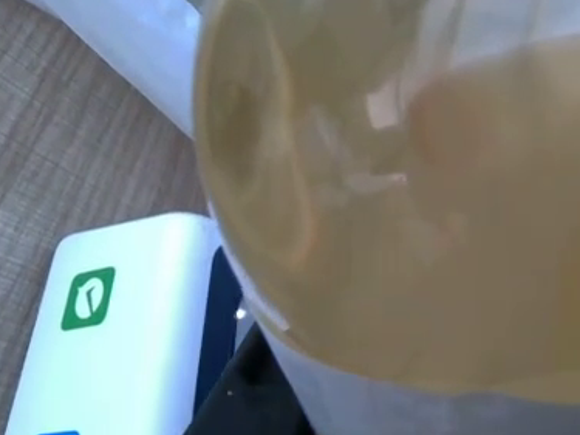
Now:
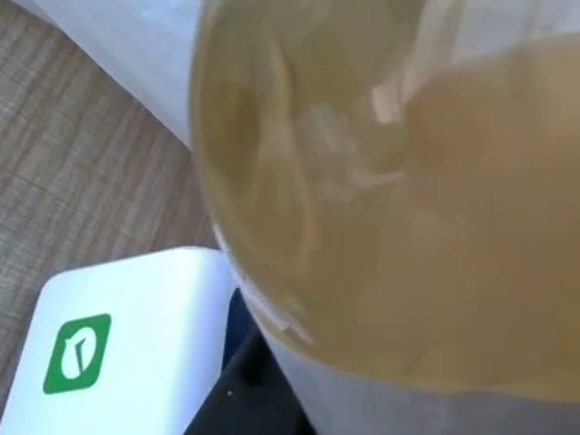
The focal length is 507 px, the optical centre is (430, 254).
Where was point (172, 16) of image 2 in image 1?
[163, 19]
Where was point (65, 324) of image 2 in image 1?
[77, 275]
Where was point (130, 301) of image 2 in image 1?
[132, 257]
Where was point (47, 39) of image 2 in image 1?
[55, 33]
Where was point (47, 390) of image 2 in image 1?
[64, 327]
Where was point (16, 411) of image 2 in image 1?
[38, 347]
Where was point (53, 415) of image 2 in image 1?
[70, 348]
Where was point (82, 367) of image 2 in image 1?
[92, 309]
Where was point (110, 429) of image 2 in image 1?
[116, 357]
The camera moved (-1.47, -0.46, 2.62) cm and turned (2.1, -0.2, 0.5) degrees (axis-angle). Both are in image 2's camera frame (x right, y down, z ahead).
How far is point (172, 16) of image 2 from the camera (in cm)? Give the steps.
Same point in image 1: (163, 19)
Lens distortion: small
Corrected for the turn = (163, 19) rotated by (-2.1, 0.2, -0.5) degrees = (168, 44)
Parallax in y = 44 − 16 = 28 px
Pixels from centre = 44 − 254 = -210 px
Depth = (focal length × move down − pixels from centre × move ahead) ÷ parallax = (507 × (-0.46) − (-210) × 2.62) ÷ 28 = (-233.22 − (-550.2)) ÷ 28 = 316.98 ÷ 28 = 11.3 cm
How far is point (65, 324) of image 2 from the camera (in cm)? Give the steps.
Same point in image 1: (77, 275)
Lens distortion: small
Corrected for the turn = (77, 275) rotated by (-2.1, 0.2, -0.5) degrees = (79, 297)
Parallax in y = 297 − 324 = -27 px
Pixels from centre = 297 − 254 = 43 px
Depth = (focal length × move down − pixels from centre × move ahead) ÷ parallax = (507 × (-0.46) − 43 × 2.62) ÷ (-27) = (-233.22 − 112.66) ÷ (-27) = -345.88 ÷ (-27) = 12.8 cm
